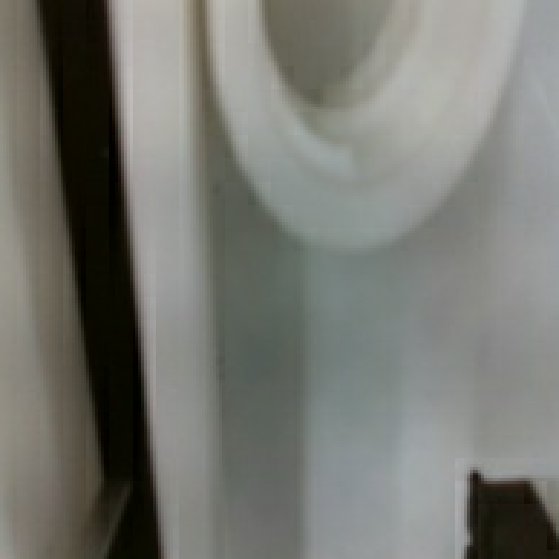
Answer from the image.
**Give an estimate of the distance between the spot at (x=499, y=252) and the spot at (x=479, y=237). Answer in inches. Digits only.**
0.2

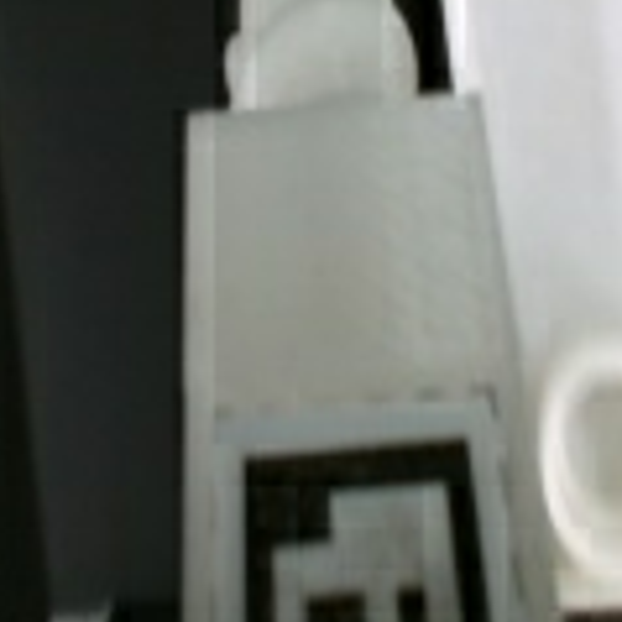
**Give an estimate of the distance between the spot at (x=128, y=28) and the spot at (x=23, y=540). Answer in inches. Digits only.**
3.8

